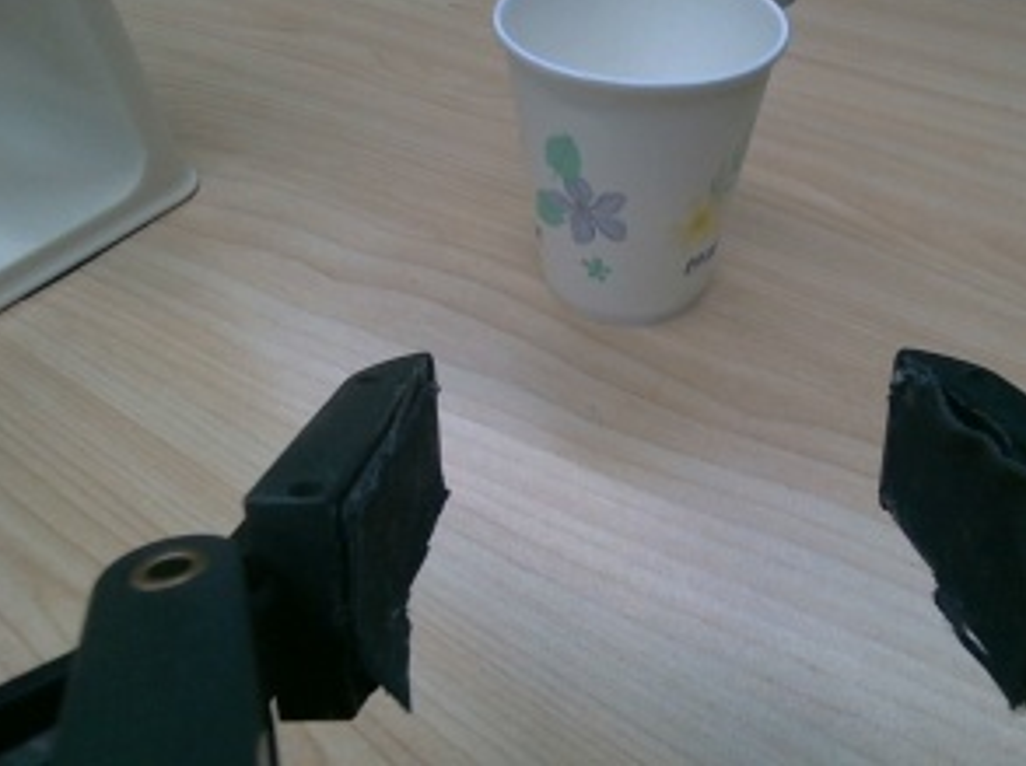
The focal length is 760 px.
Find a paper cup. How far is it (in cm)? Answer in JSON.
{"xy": [642, 138], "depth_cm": 17.7}
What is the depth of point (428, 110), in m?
0.31
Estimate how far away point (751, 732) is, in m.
0.15
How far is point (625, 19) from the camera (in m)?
0.22
